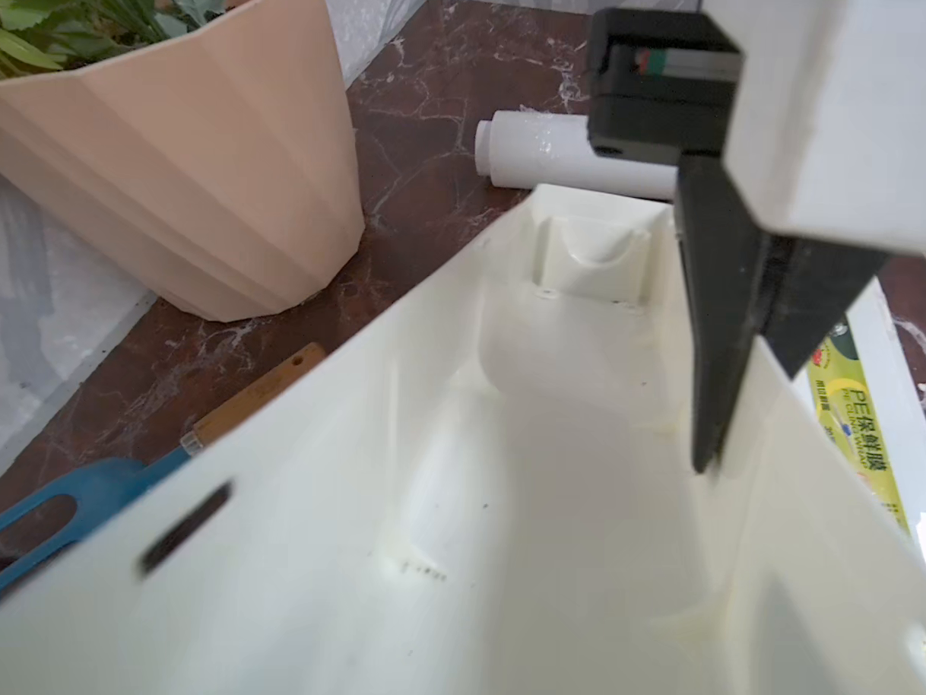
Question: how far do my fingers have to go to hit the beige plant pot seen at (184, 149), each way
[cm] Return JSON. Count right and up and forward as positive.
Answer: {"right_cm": -16.2, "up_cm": 4.5, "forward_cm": 18.6}

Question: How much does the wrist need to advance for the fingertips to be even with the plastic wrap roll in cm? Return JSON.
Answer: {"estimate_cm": 33.6}

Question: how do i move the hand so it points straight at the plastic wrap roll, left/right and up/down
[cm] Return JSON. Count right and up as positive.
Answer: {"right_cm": 0.4, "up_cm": 1.8}

